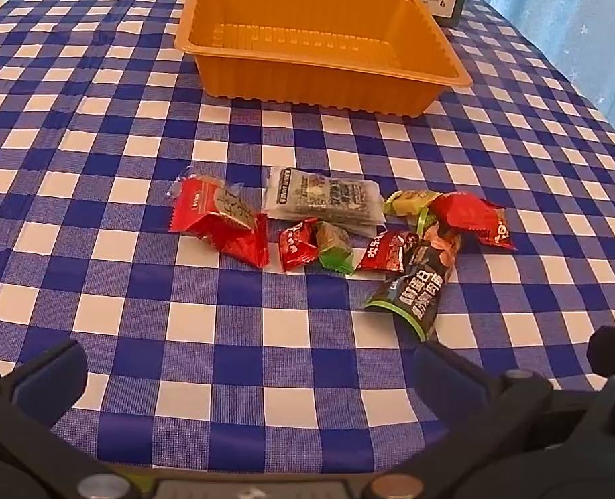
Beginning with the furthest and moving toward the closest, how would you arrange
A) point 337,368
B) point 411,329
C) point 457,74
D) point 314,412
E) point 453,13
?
point 453,13, point 457,74, point 411,329, point 337,368, point 314,412

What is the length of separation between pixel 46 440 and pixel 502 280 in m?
0.35

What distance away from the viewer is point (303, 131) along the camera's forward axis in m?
0.44

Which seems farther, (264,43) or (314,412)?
(264,43)

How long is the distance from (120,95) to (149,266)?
0.688 feet

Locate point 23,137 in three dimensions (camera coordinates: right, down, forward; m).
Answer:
(-0.240, -0.095, 0.370)

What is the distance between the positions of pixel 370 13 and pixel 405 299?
1.334ft

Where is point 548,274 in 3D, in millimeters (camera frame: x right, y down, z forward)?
(196, 22, 372)

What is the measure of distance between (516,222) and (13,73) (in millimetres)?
508

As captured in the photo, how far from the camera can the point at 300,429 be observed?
25.7 cm

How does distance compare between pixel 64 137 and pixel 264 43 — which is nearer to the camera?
pixel 64 137

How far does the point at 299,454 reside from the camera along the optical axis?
24.7cm

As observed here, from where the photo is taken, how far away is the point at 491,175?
44.8cm

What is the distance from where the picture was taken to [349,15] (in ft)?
1.84

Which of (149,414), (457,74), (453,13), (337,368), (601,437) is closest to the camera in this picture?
(601,437)

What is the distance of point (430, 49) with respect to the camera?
1.628 feet

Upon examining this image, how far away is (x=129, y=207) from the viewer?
342 millimetres

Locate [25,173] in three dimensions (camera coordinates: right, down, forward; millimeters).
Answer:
(-220, -59, 344)

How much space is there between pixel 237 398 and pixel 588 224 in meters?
0.36

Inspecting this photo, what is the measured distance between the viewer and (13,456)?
0.06 m

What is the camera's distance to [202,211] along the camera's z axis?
0.997ft

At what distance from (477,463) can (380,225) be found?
1.001 feet

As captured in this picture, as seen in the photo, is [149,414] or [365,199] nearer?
[149,414]
